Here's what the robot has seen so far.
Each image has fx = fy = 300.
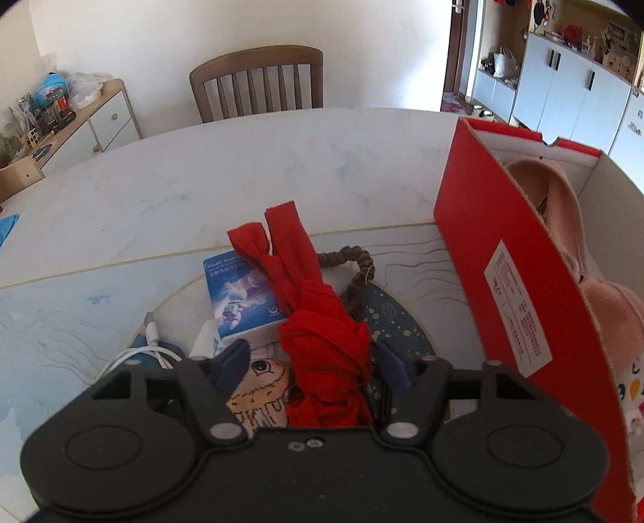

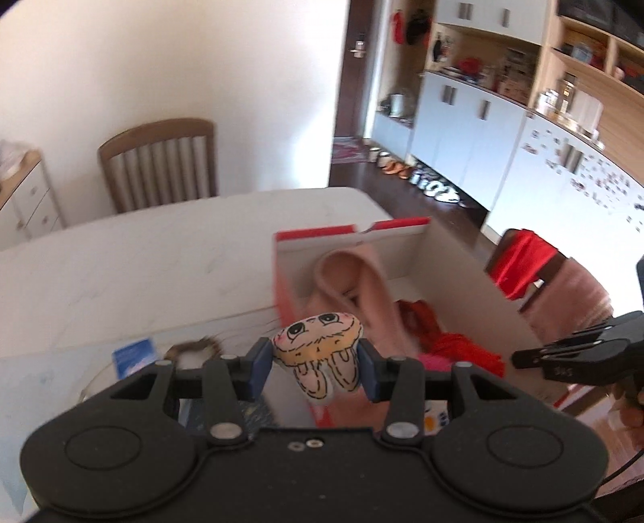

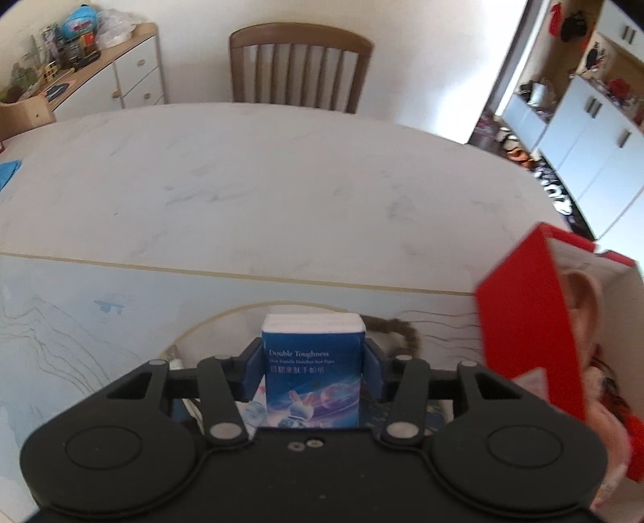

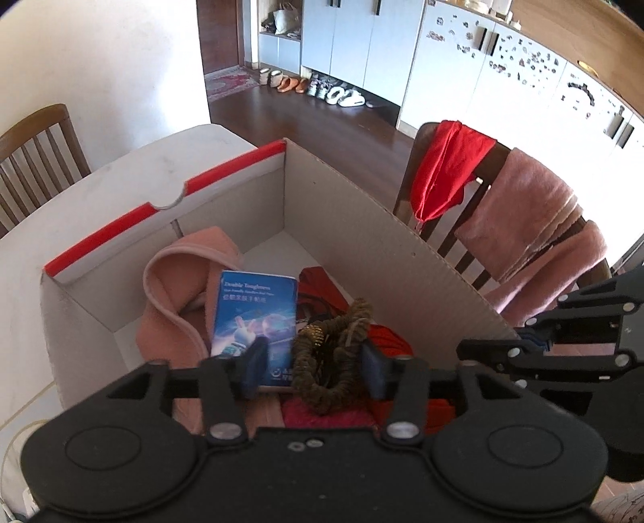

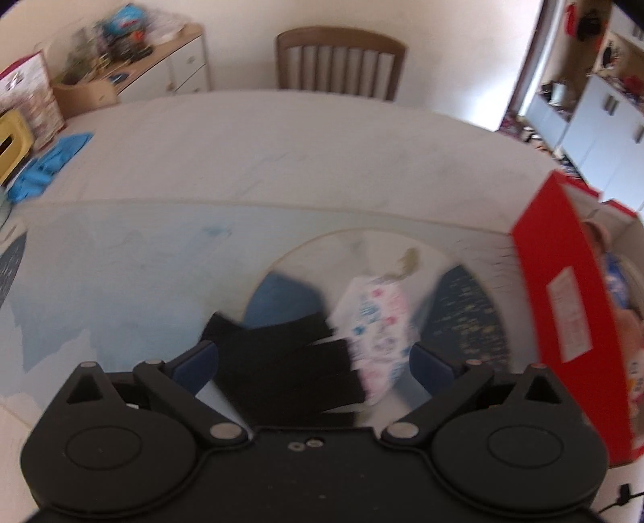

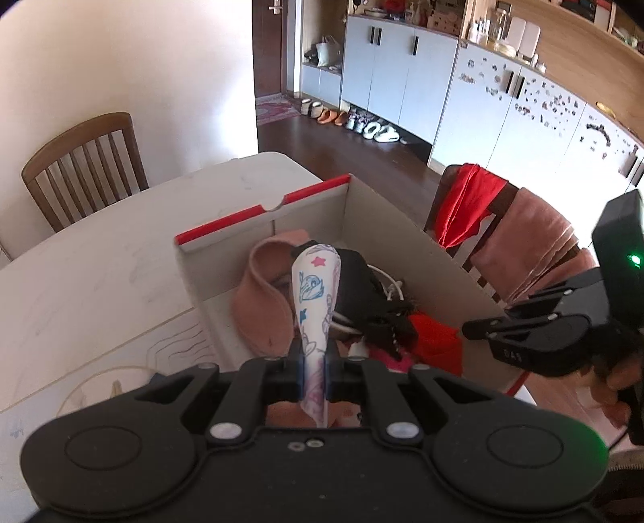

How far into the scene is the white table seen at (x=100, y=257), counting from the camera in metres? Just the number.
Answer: 0.365
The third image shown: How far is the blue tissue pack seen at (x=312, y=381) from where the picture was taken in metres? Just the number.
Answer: 0.132
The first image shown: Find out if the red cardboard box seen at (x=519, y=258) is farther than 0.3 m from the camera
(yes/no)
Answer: No.
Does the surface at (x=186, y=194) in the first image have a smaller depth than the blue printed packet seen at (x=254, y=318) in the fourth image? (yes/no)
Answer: No.
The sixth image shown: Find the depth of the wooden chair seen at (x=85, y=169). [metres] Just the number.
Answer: 0.777
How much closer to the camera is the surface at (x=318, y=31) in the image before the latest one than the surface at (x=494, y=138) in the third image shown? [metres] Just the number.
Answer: 1.292
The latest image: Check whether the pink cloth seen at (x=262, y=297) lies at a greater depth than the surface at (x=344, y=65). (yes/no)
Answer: No.
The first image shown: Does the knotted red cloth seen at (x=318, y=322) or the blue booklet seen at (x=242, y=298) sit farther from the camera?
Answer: blue booklet
